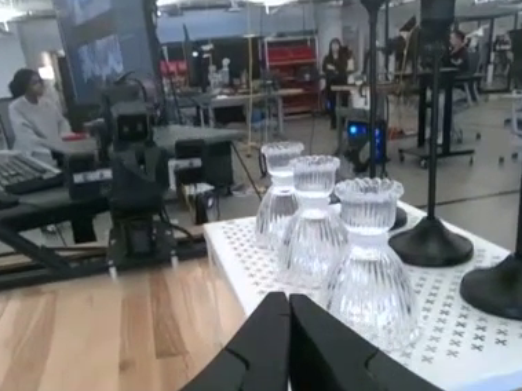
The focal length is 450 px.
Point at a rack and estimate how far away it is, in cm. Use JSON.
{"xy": [289, 51], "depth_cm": 470.6}
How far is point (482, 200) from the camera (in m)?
3.440
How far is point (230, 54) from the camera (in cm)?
451.7
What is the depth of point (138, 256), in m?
0.778
